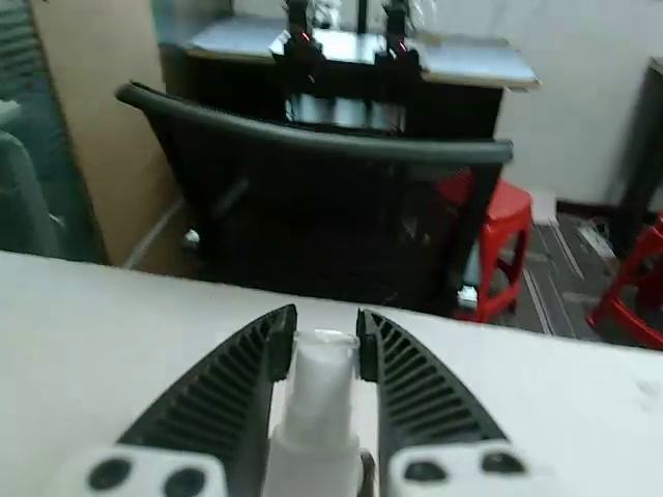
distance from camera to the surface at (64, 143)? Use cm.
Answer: 106.9 centimetres
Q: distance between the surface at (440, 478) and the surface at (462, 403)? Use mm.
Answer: 22 millimetres
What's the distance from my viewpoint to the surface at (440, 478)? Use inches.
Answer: 2.9 inches
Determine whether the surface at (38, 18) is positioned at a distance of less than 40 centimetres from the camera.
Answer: no
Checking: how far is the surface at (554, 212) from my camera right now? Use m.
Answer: 2.361 metres
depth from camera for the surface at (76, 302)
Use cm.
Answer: 53.6 centimetres
